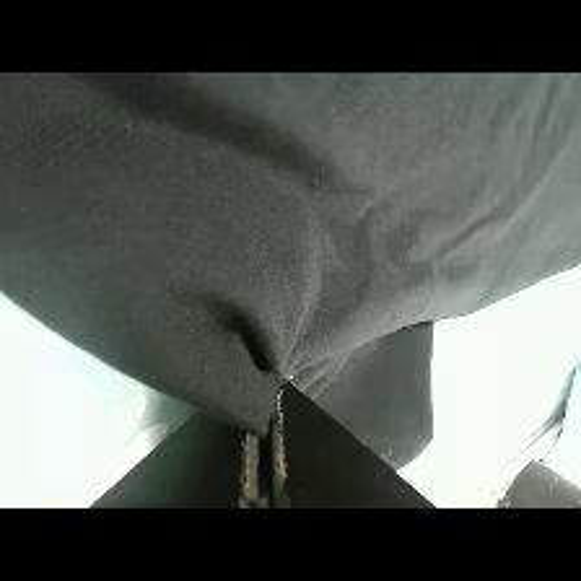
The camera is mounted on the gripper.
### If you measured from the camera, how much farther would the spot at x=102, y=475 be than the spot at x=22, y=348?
4.2 cm

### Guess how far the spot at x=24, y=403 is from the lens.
18.2 cm

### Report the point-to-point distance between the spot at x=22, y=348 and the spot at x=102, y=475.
6.4 cm

